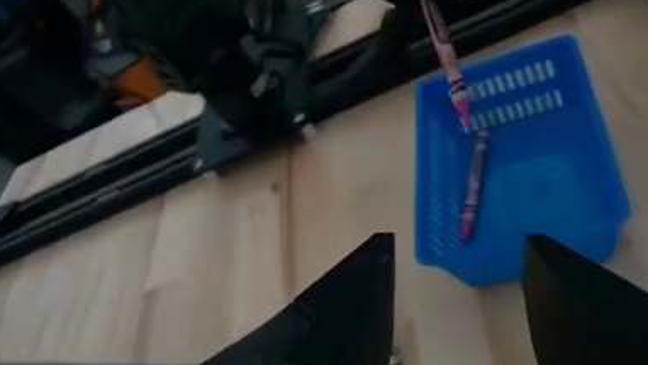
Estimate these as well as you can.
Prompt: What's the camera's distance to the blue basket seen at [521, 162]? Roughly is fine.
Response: The camera is 37 centimetres from the blue basket seen at [521, 162].

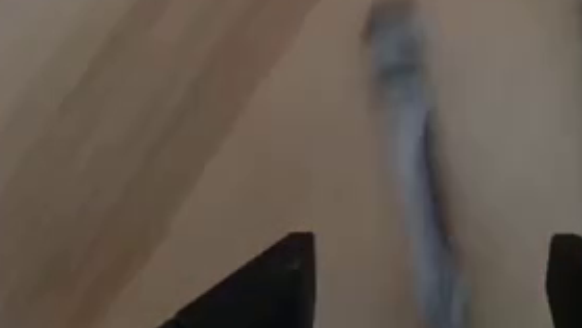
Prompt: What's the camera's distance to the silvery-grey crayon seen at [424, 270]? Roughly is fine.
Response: The camera is 12 centimetres from the silvery-grey crayon seen at [424, 270].

